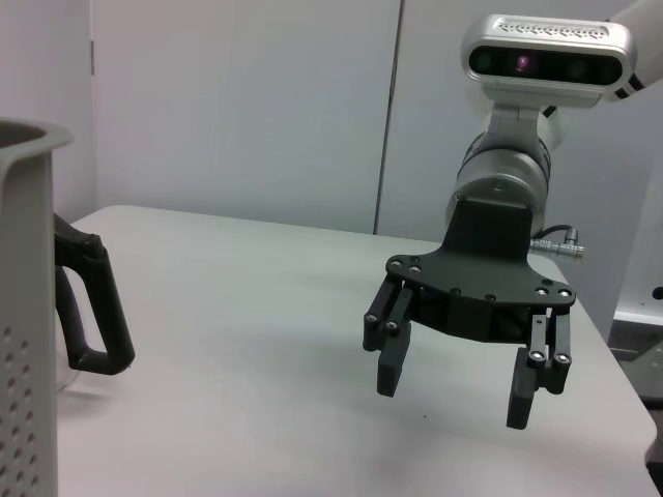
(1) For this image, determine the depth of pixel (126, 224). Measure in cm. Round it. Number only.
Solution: 80
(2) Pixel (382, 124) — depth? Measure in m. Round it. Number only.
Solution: 0.84
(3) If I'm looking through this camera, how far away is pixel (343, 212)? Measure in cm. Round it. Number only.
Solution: 88
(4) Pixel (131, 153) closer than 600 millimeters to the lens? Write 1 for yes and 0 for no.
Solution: 0
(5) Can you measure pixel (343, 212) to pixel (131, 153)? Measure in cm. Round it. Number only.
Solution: 30
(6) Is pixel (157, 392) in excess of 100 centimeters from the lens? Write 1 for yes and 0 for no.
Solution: 0
